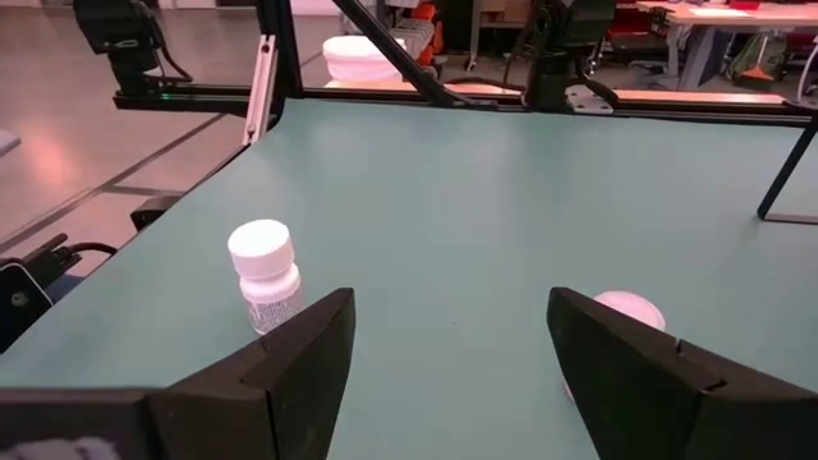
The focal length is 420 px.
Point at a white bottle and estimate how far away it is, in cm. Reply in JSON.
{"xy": [260, 243], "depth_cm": 22.6}
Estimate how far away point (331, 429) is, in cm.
8.7
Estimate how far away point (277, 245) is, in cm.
22.5
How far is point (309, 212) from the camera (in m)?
0.37
